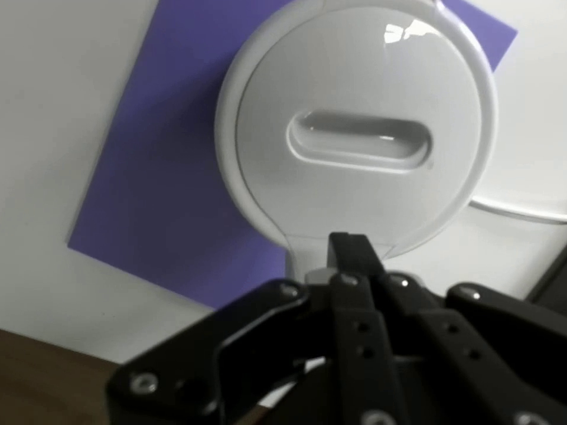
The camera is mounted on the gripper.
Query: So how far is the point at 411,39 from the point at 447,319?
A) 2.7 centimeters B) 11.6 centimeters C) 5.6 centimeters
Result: B) 11.6 centimeters
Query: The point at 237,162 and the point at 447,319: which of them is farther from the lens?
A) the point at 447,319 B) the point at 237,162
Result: B) the point at 237,162
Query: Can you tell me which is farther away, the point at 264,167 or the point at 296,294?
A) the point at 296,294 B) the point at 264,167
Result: B) the point at 264,167
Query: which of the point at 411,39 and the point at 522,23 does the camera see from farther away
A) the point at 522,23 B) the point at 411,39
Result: A) the point at 522,23
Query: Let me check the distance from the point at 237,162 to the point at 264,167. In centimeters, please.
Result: 1.2 centimeters
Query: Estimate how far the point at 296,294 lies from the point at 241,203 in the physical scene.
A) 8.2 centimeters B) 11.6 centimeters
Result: A) 8.2 centimeters
